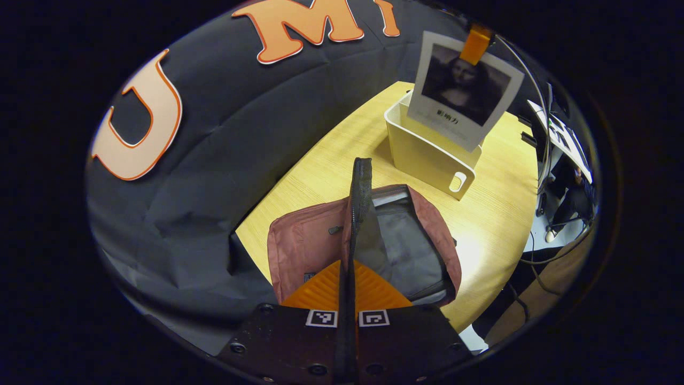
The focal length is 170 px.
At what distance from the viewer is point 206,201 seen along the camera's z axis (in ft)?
1.160

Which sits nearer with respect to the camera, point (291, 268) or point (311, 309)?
point (311, 309)

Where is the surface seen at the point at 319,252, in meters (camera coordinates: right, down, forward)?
(-0.044, 0.129, 0.319)

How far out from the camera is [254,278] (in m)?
0.421

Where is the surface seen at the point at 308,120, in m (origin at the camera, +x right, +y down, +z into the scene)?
(-0.100, -0.259, 0.467)

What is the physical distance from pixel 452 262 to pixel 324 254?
27.0 cm

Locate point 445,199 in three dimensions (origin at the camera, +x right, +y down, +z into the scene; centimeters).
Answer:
(27.2, 1.4, 38.6)

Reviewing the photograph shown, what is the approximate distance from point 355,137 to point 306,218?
0.389m

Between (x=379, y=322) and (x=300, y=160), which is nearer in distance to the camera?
(x=379, y=322)

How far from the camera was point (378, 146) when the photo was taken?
532 millimetres

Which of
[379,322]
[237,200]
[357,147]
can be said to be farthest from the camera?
[357,147]

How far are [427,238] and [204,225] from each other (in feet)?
1.982

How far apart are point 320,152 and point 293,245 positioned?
388 millimetres

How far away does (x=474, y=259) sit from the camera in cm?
28.9

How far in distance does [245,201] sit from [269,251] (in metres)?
0.244

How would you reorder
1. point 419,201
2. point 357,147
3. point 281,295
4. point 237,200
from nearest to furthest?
1. point 281,295
2. point 419,201
3. point 237,200
4. point 357,147

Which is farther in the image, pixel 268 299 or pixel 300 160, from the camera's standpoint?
pixel 300 160

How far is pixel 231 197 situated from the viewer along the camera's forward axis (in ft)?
1.384

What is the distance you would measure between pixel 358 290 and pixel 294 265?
0.840 feet

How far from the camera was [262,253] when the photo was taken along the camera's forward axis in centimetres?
45.2

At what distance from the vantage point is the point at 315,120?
0.488m

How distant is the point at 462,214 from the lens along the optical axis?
0.353 meters

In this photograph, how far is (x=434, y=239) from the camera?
32.0cm
